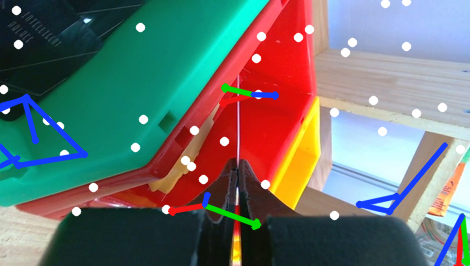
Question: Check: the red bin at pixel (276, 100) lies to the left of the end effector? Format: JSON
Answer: {"result": false}

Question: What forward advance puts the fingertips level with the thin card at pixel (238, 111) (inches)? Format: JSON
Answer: {"result_in": 3.0}

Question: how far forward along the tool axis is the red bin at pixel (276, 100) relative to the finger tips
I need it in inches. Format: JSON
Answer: {"result_in": 3.3}

